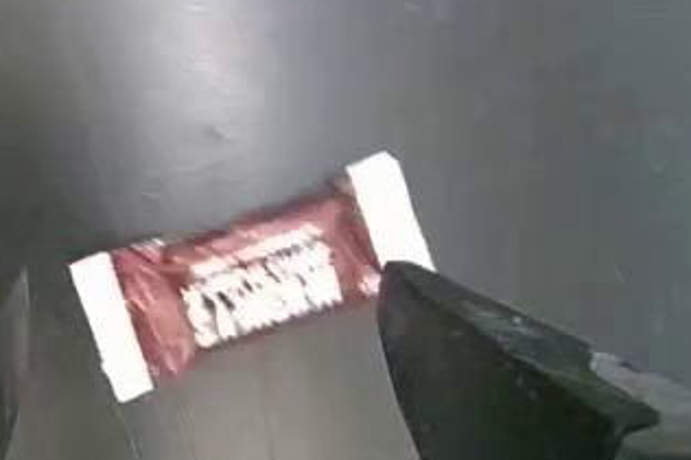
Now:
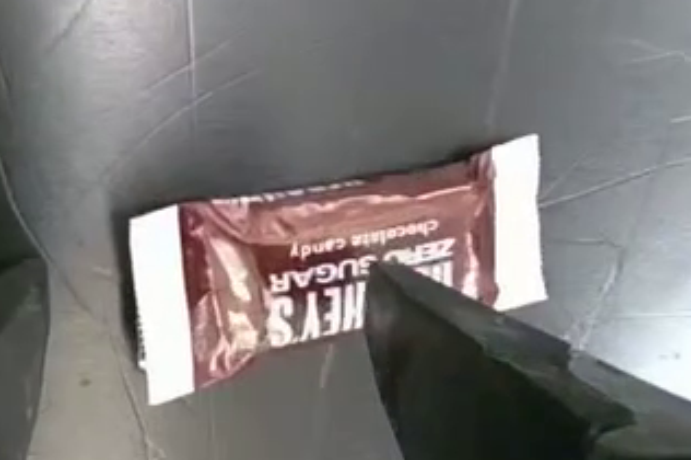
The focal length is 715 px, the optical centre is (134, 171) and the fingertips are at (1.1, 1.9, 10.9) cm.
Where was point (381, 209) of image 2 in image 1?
[267, 230]
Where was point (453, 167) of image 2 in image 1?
[317, 190]
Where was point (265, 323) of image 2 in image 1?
[191, 328]
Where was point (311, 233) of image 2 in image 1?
[213, 256]
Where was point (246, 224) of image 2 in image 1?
[161, 258]
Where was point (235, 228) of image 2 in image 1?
[153, 262]
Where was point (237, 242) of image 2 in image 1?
[157, 271]
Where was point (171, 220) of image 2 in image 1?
[104, 262]
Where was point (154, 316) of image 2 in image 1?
[103, 332]
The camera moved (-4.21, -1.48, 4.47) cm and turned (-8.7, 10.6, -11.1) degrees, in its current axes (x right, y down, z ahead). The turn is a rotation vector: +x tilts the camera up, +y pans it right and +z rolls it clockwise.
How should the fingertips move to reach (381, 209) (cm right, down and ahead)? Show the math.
Match in image 1: (267, 230)
Lens distortion: small
Corrected for the turn = (267, 230) rotated by (8.7, -10.6, 11.1) degrees = (130, 133)
Disparity in x = 130 - 381 = -251 px
Pixels from centre = 130 - 134 = -4 px
Depth = (focal length · move right - pixels from centre · move ahead) / disparity = (715 · (-4.21) - (-4) · 4.47) / (-251) = (-3010.15 - (-17.88)) / (-251) = -2992.27 / (-251) = 11.9 cm
Right of the camera = (x - centre x) · depth / focal length = (381 - 134) · 11.9 / 715 = 4.1 cm
Down from the camera = (y - centre y) · depth / focal length = (209 - 171) · 11.9 / 715 = 0.6 cm
From the fingertips = (right, down, depth) - fingertips = (4.1, 0.6, 11.9) - (1.1, 1.9, 10.9) = (3.0, -1.3, 1.0) cm
If I closed now, would that point be between the fingertips? maybe
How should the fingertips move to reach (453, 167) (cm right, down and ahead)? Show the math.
Match in image 1: (317, 190)
Lens distortion: small
Corrected for the turn = (317, 190) rotated by (8.7, -10.6, 11.1) degrees = (186, 104)
Disparity in x = 186 - 453 = -267 px
Pixels from centre = 186 - 134 = 52 px
Depth = (focal length · move right - pixels from centre · move ahead) / disparity = (715 · (-4.21) - 52 · 4.47) / (-267) = (-3010.15 - 232.44) / (-267) = -3242.59 / (-267) = 12.1 cm
Right of the camera = (x - centre x) · depth / focal length = (453 - 134) · 12.1 / 715 = 5.4 cm
Down from the camera = (y - centre y) · depth / focal length = (167 - 171) · 12.1 / 715 = -0.1 cm
From the fingertips = (right, down, depth) - fingertips = (5.4, -0.1, 12.1) - (1.1, 1.9, 10.9) = (4.3, -2.0, 1.2) cm
If I closed now, would that point be between the fingertips? no
